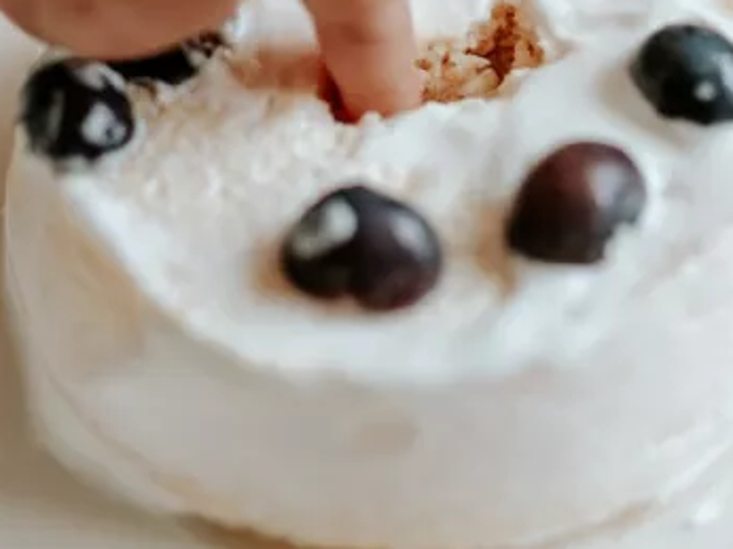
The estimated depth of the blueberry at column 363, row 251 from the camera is 0.306 metres.
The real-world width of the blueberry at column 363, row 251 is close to 0.016 metres.
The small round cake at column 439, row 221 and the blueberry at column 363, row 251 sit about 0.012 metres from each other.
